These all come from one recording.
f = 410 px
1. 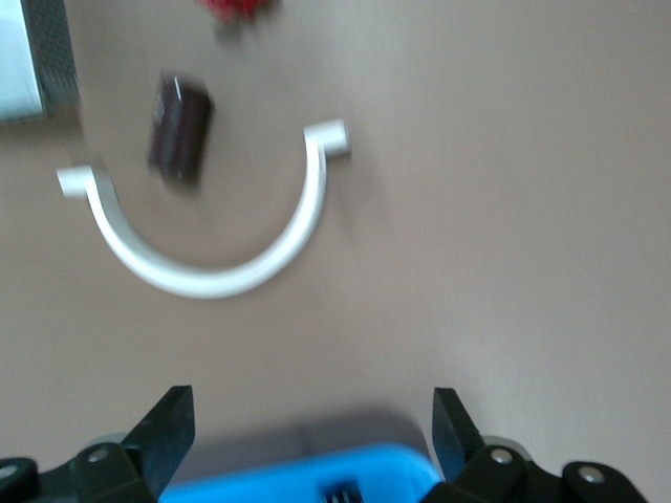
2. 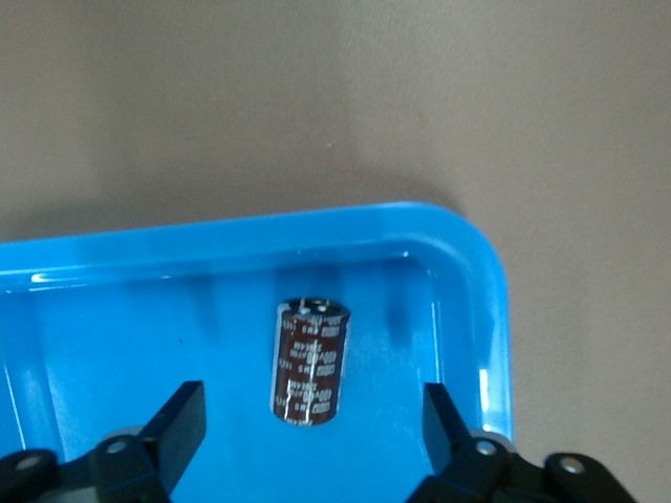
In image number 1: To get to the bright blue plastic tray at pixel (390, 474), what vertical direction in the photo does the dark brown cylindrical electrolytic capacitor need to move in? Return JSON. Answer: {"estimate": "down"}
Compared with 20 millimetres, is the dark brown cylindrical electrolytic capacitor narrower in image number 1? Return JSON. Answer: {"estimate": false}
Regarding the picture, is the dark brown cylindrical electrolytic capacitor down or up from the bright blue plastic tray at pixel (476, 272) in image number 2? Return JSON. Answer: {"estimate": "down"}
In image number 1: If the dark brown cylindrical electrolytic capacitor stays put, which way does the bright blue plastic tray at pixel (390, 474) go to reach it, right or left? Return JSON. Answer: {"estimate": "left"}
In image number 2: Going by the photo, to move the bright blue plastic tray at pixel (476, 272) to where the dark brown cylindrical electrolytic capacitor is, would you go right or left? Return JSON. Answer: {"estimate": "left"}
